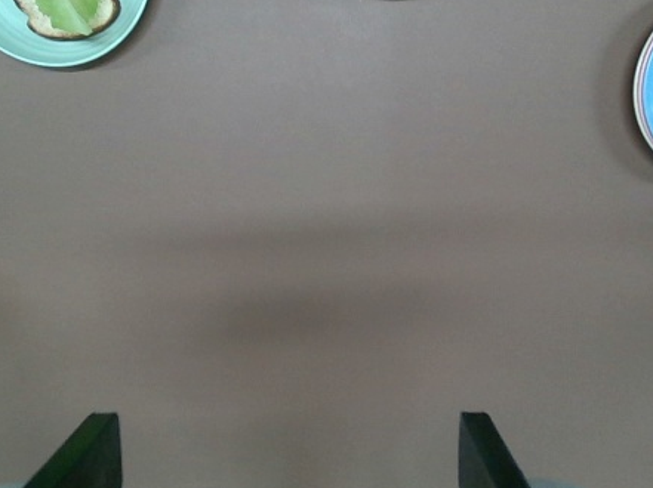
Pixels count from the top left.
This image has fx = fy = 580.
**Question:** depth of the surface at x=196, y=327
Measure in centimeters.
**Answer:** 64.4 cm

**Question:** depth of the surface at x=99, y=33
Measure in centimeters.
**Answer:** 55.7 cm

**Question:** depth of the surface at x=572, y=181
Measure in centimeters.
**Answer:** 60.9 cm

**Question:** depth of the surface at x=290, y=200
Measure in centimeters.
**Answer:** 61.0 cm

